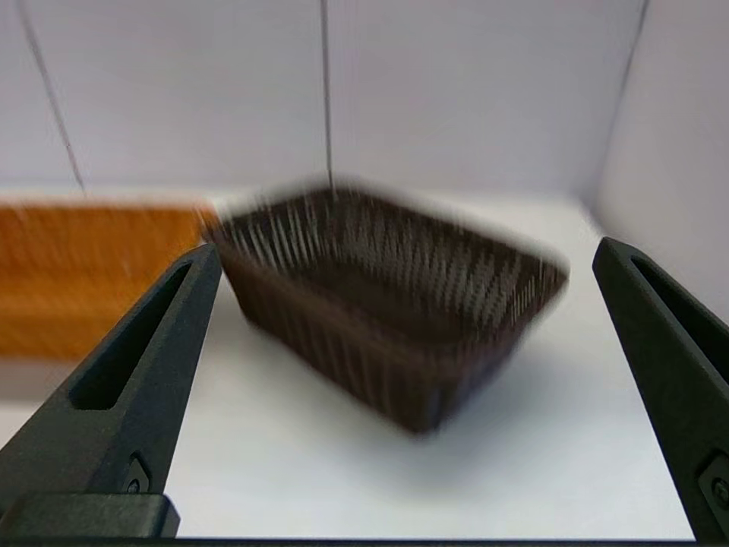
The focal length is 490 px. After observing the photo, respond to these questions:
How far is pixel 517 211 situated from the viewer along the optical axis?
2.393ft

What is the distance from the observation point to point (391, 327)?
0.47 metres

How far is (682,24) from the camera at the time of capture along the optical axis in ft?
1.81

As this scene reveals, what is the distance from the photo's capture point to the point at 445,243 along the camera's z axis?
0.47 metres

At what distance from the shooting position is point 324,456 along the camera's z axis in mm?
353

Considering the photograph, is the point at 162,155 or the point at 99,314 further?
the point at 162,155

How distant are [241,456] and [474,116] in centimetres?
56.4

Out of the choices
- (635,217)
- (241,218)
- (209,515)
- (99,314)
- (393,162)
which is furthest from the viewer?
(393,162)

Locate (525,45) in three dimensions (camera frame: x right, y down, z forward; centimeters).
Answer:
(21.5, -30.5, 65.8)

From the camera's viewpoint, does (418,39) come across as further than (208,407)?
Yes

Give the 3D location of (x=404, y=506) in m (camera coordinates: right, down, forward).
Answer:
(0.026, 0.152, 0.319)

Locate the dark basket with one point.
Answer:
(397, 320)

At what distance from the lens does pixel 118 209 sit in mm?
524

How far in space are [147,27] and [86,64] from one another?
11.3 centimetres

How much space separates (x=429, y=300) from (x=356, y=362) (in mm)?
168

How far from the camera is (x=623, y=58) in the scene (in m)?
0.66

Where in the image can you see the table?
(298,463)

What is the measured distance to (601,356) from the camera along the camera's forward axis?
0.45 metres

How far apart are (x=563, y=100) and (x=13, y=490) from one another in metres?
0.76
